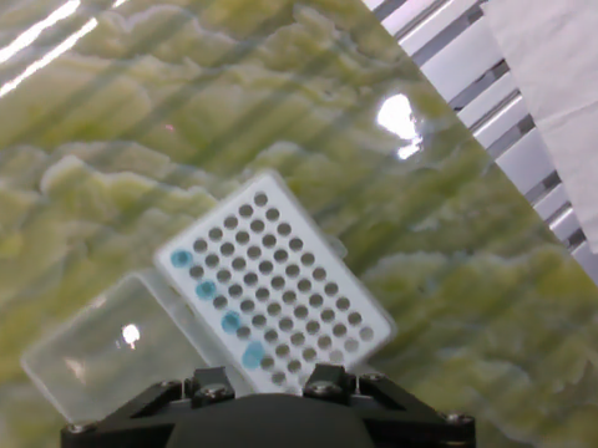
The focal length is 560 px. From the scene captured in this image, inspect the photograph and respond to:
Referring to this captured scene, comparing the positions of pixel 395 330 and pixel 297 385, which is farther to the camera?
pixel 395 330

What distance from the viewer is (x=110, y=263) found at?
355mm

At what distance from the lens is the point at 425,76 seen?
37.8 cm

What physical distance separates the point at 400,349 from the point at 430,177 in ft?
0.374

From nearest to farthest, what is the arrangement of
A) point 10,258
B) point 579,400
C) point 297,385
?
1. point 297,385
2. point 10,258
3. point 579,400

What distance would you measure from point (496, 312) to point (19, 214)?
0.313 metres

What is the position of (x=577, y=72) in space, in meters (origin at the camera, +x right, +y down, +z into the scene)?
(0.188, -0.102, 0.388)

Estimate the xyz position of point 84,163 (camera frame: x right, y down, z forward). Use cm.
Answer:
(-13.8, -3.9, 35.7)

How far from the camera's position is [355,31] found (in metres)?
0.376

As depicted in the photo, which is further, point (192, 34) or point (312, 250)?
point (192, 34)

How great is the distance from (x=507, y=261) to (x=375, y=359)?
0.108 m

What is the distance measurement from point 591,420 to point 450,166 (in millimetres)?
189

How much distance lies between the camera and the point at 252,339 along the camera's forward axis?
1.000 feet

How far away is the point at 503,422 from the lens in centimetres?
37.1

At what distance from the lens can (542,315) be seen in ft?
1.235

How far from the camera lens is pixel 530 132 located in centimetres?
38.3

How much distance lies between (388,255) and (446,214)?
0.048 meters

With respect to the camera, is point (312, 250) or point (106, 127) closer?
point (312, 250)

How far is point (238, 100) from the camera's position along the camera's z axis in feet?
1.204

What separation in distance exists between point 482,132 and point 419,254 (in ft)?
0.304

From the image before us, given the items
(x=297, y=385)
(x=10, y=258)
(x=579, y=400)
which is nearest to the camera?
(x=297, y=385)

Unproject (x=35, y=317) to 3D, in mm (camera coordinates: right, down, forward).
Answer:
(-165, 59, 350)

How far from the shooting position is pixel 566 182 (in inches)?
15.09
